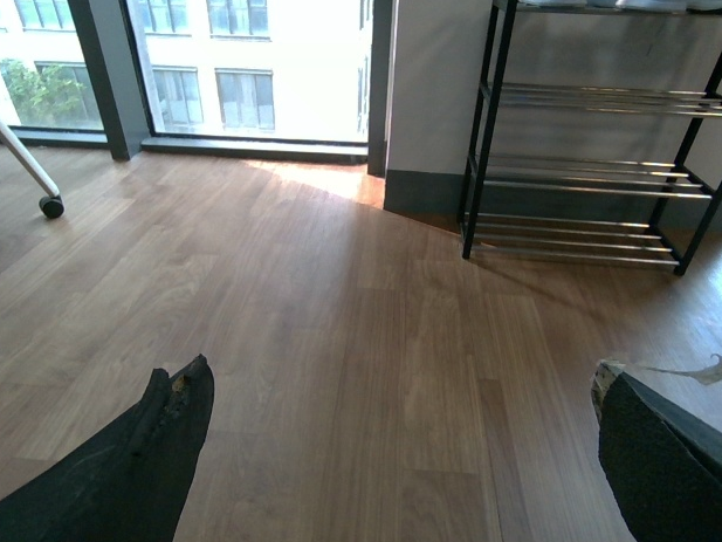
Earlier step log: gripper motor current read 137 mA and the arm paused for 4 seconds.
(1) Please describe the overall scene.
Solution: The view shows a mostly empty room with a wood-look plank floor, and two dark gripper fingers reach in from the lower corners. A black-framed rack with metal bars stands against the wall on the right. Large windows at the back look out on a pale building and some greenery.
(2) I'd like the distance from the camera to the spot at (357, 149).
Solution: 5.2 feet
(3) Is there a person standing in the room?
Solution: No, nobody is visible.
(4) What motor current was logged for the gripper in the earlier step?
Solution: 137 mA
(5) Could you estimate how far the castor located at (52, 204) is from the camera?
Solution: 4.0 feet
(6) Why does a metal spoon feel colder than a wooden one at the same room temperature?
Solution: Metal conducts heat away from your hand faster than wood does.
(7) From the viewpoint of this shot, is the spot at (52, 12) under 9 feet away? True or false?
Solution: true
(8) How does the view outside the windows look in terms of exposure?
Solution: Very bright and partly overexposed.
